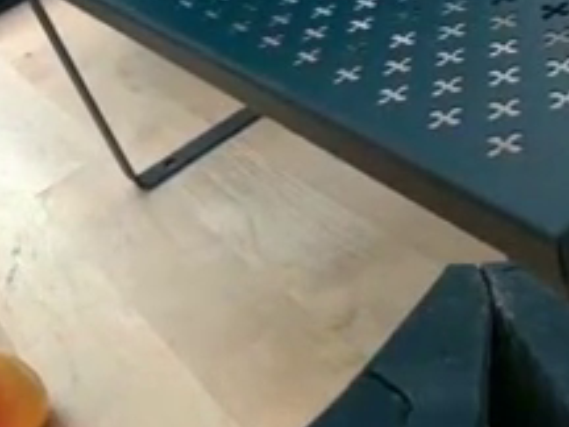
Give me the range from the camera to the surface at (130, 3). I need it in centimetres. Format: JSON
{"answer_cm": 25.7}
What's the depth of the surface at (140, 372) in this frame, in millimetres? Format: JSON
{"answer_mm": 339}
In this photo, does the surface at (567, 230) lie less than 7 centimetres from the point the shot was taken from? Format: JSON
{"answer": false}
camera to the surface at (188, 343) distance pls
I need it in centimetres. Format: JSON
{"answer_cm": 34.1}
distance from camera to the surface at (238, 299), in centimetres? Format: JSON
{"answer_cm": 35.1}
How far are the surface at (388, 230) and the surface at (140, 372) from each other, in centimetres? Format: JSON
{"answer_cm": 11.2}
